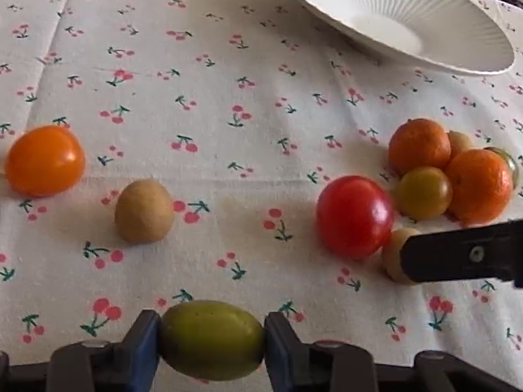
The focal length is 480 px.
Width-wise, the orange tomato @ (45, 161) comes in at 38 mm.
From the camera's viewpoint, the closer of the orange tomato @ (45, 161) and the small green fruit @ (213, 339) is the small green fruit.
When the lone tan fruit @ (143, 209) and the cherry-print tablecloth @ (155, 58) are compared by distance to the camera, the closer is the lone tan fruit.
